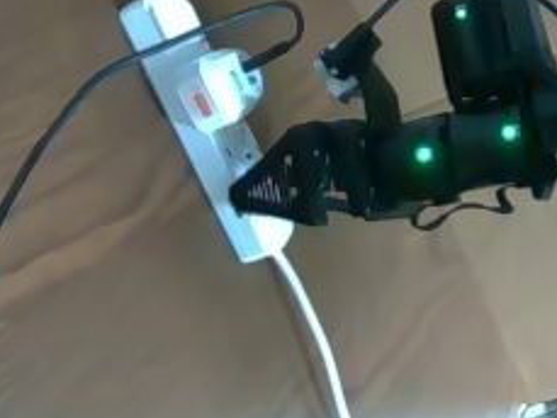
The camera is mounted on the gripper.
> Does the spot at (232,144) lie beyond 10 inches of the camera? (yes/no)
yes
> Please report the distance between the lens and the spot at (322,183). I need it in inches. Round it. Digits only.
20
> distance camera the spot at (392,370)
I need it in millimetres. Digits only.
734
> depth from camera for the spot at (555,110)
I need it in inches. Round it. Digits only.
18
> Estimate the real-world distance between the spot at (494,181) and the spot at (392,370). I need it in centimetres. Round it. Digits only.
29
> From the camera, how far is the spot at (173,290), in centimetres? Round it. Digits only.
52
